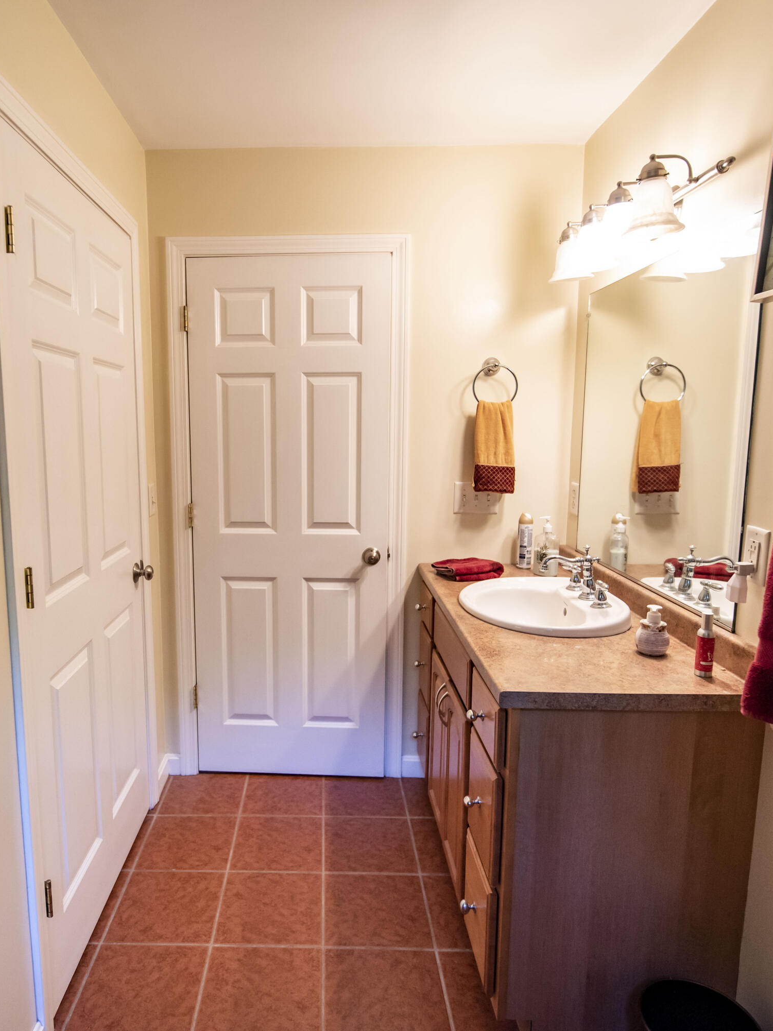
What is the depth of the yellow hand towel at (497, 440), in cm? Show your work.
Edges: (495, 401), (494, 491)
Real span ≈ 33.1 cm
Span in the image = sqrt((495 - 494)^2 + (491 - 401)^2) = 90 px
Focal length ≈ 640 px
Depth = focal length * real span / span in the image = 640 * 33.1 / 90 = 235.4 cm
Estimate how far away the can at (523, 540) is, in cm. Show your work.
Edges: (525, 512), (524, 569)
Real span ≈ 21.4 cm
Span in the image = sqrt((525 - 524)^2 + (569 - 512)^2) = 57 px
Depth = focal length * real span / span in the image = 640 * 21.4 / 57 = 240.3 cm
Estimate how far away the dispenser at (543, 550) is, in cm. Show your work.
Edges: (549, 517), (543, 575)
Real span ≈ 21.1 cm
Span in the image = sqrt((549 - 543)^2 + (575 - 517)^2) = 58 px
Depth = focal length * real span / span in the image = 640 * 21.1 / 58 = 232.8 cm
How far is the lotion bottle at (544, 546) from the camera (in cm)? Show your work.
Edges: (548, 517), (542, 575)
Real span ≈ 21.1 cm
Span in the image = sqrt((548 - 542)^2 + (575 - 517)^2) = 58 px
Depth = focal length * real span / span in the image = 640 * 21.1 / 58 = 232.8 cm
